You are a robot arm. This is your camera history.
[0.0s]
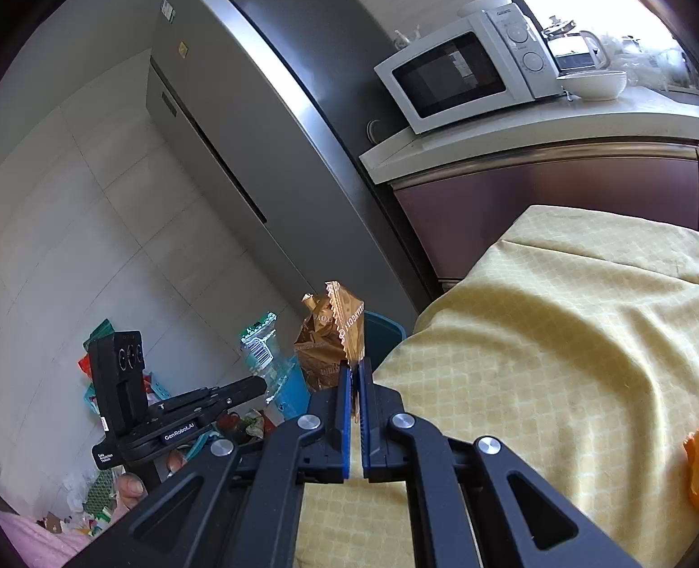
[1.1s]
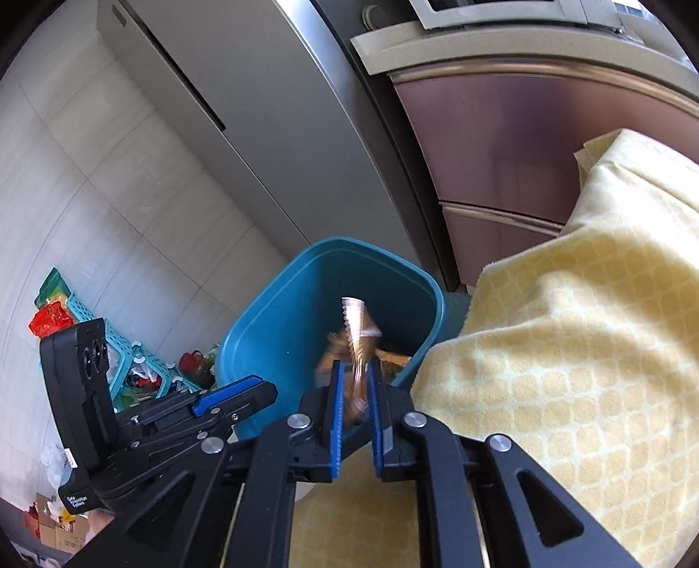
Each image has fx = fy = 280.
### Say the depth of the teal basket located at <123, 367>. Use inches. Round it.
About 31 inches

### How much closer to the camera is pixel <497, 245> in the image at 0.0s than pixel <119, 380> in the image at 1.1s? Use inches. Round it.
19 inches

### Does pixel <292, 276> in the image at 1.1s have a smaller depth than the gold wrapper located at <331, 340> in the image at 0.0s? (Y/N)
N

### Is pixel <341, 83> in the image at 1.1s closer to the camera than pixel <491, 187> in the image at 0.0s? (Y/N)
Y

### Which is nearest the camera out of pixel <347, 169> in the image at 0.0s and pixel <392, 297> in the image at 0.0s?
Pixel <347, 169> in the image at 0.0s

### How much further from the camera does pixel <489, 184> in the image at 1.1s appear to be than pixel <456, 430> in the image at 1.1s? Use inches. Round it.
About 16 inches

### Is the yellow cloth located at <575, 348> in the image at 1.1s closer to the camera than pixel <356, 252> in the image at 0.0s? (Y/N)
Y

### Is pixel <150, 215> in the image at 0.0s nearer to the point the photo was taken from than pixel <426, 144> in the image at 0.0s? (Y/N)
N

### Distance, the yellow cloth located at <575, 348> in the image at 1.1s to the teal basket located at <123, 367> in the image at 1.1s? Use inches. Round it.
About 49 inches

